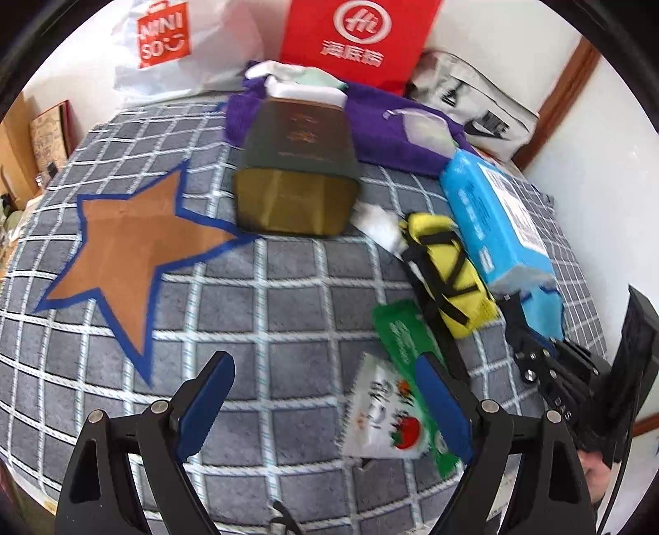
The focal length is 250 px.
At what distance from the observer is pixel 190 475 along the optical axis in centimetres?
9.7

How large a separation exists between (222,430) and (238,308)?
0.242 feet

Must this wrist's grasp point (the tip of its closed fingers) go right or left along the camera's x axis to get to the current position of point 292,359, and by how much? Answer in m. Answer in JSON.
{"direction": "left", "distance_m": 0.019}

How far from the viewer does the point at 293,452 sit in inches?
4.66

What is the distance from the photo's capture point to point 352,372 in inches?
5.81

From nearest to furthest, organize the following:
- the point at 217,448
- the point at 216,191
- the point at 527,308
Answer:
the point at 217,448 → the point at 216,191 → the point at 527,308

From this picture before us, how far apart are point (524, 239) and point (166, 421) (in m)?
0.28

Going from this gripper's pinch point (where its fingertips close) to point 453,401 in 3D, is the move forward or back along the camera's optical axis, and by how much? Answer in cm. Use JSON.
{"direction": "back", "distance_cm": 5.7}

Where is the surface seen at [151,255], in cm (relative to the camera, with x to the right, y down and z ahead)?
(-12.5, -2.2, 14.9)

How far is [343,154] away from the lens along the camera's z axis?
0.495ft

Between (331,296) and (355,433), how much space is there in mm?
90

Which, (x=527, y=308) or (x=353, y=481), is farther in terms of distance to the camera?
(x=527, y=308)

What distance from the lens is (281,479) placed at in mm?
109

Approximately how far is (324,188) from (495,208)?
6.58 inches

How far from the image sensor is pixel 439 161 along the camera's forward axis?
0.831 ft

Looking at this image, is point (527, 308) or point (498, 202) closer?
point (498, 202)

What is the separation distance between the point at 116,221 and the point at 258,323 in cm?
15.3

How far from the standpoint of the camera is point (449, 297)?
0.17m

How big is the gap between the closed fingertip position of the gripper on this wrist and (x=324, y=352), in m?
0.02

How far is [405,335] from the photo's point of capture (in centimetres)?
15.4

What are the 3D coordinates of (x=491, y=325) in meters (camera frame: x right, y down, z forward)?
(0.152, 0.036, 0.193)

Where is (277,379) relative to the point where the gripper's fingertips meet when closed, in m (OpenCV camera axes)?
(-0.027, 0.018, 0.005)

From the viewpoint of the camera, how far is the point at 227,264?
163mm

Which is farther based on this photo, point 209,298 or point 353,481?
point 209,298

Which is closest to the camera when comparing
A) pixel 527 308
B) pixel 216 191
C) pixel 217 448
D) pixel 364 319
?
pixel 217 448

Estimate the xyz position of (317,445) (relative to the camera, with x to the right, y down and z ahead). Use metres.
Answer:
(-0.005, 0.090, 0.123)

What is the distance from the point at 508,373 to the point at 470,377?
5.5cm
